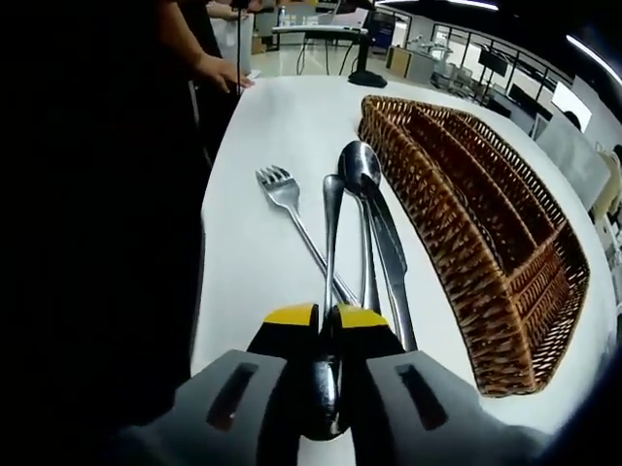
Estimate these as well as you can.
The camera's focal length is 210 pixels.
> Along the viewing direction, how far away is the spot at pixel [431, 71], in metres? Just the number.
3.390
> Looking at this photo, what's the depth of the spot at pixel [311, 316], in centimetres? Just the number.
9.2
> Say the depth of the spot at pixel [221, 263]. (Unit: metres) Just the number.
0.137
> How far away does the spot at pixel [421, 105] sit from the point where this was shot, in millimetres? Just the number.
247
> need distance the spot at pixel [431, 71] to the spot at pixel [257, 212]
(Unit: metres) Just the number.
5.393
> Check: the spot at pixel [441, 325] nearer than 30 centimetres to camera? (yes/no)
yes
